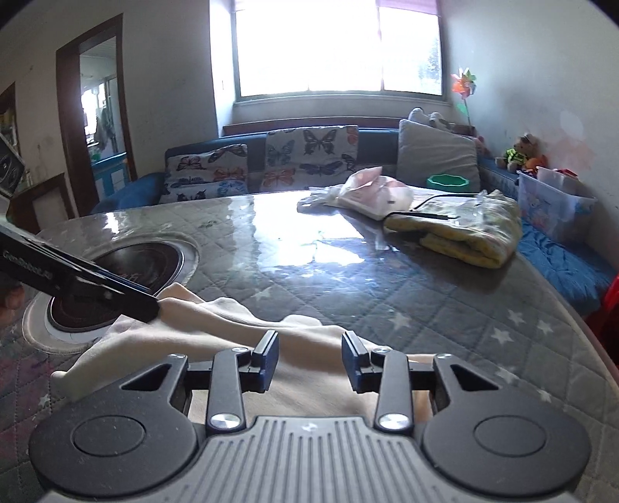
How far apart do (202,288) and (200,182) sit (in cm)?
164.8

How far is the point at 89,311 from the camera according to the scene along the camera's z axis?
29.3cm

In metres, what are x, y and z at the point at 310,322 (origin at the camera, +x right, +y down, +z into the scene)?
(0.001, 0.049, 0.255)

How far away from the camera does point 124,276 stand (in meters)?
0.363

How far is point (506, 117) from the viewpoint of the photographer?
4.857 ft

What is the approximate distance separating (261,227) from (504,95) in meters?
2.111

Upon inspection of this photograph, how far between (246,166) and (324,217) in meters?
1.513

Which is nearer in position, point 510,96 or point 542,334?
point 542,334

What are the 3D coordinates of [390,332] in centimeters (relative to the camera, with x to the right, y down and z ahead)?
(7.2, 5.7, 24.3)

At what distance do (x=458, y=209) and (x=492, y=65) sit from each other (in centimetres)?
211.1

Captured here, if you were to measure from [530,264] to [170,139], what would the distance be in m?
2.317

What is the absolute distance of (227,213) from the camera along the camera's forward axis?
0.541 meters

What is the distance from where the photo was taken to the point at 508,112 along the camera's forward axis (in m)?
1.446

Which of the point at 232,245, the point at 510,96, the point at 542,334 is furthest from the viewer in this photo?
the point at 510,96

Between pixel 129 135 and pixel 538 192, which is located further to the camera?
pixel 129 135

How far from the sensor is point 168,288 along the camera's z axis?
0.883 ft

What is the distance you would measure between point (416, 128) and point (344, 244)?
1727 mm

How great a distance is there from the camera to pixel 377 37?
206.7 cm

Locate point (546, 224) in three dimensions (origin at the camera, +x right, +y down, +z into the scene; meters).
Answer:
(1.155, -0.210, 1.039)

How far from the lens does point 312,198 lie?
0.545 meters

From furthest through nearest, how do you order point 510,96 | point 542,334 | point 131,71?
point 131,71 → point 510,96 → point 542,334

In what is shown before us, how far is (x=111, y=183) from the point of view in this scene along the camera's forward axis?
2860 millimetres

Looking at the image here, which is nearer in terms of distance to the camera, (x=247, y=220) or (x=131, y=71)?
(x=247, y=220)
